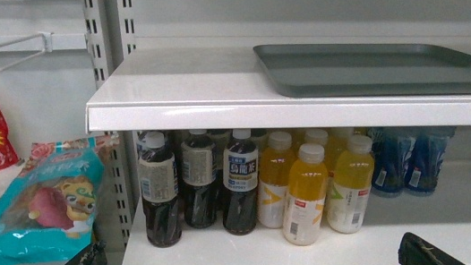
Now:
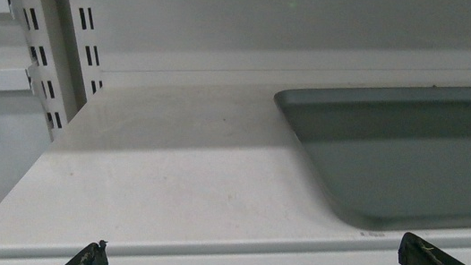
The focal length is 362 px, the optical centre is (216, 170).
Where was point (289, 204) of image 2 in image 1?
[255, 90]
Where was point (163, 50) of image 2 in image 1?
[178, 22]
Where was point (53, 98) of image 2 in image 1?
[99, 57]
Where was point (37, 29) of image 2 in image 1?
[91, 7]
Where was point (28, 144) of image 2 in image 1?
[80, 91]
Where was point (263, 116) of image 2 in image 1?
[246, 61]
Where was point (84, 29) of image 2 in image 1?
[125, 7]
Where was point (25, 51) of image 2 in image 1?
[83, 23]
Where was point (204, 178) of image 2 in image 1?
[208, 83]
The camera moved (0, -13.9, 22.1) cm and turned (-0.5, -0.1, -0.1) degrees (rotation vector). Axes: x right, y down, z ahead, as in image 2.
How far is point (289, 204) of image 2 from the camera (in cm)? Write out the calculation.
Same point in image 1: (255, 90)
Lens distortion: small
Corrected for the turn = (255, 90) rotated by (0.5, 0.1, 0.1) degrees = (256, 87)
Shift in y = 87 − 204 = -117 px
Pixels from centre = 87 − 170 = -83 px
Depth = (focal length × move down − pixels from centre × move ahead) ÷ shift = (362 × (-13.9) − (-83) × 22.1) ÷ (-117) = (-5031.8 − (-1834.3)) ÷ (-117) = -3197.5 ÷ (-117) = 27.3 cm
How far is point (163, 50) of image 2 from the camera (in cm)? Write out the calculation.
Same point in image 1: (178, 22)
Lens distortion: small
Corrected for the turn = (178, 22) rotated by (0.5, 0.1, 0.1) degrees = (179, 18)
Shift in y = 18 − 50 = -32 px
Pixels from centre = 18 − 170 = -152 px
Depth = (focal length × move down − pixels from centre × move ahead) ÷ shift = (362 × (-13.9) − (-152) × 22.1) ÷ (-32) = (-5031.8 − (-3359.2)) ÷ (-32) = -1672.6 ÷ (-32) = 52.3 cm
